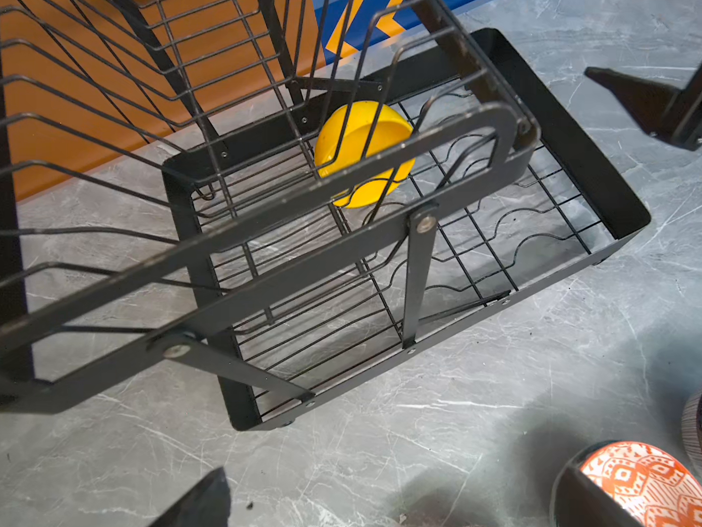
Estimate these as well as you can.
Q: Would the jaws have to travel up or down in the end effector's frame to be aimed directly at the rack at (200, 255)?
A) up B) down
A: A
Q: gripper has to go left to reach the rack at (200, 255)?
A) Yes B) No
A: A
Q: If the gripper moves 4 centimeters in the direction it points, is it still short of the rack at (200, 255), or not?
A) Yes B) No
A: B
